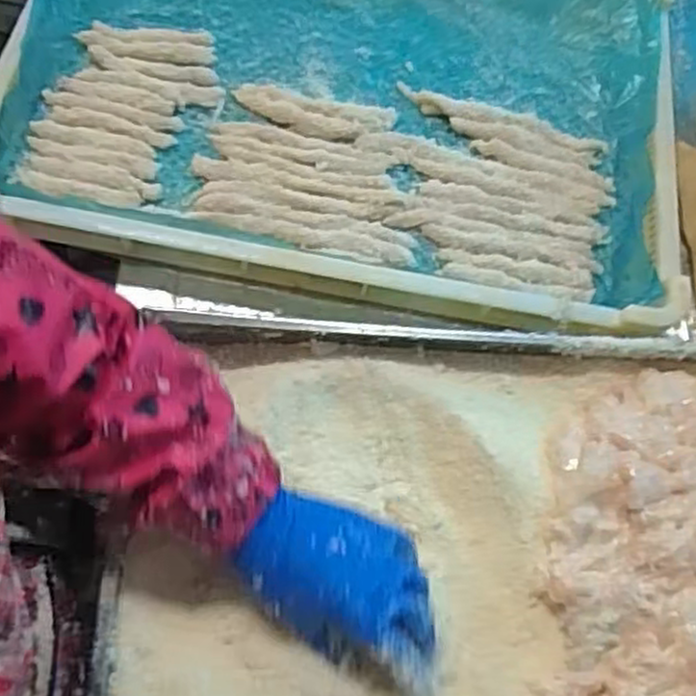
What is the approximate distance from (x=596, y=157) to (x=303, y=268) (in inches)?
11.93

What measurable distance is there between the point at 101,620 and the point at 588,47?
644mm

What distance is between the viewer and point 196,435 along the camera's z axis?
0.408 m

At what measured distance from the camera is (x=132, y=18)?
27.93 inches

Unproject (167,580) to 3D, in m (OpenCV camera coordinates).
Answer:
(-0.111, 0.140, 0.475)

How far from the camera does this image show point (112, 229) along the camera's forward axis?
590 mm

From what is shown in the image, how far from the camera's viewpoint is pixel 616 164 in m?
0.701

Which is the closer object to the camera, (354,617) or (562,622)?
(354,617)

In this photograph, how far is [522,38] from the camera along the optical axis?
0.732 m

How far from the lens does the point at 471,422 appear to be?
0.543m

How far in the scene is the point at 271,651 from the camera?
0.471 m

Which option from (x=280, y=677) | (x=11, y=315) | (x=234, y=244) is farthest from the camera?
(x=234, y=244)

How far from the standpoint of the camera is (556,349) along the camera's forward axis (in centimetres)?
56.7

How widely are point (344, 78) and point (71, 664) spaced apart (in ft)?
1.732

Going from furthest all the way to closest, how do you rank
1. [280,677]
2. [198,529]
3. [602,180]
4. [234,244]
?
1. [602,180]
2. [234,244]
3. [280,677]
4. [198,529]

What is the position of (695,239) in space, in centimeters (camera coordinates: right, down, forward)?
(30.5, -9.8, 68.0)

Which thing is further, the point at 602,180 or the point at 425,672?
the point at 602,180

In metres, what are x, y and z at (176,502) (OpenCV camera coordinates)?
(-0.092, 0.082, 0.414)

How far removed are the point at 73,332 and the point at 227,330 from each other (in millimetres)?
164

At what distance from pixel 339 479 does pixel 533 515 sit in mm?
129

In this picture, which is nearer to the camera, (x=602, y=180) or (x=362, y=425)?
(x=362, y=425)

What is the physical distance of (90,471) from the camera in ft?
1.327

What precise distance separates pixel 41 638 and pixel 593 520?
33.7 cm
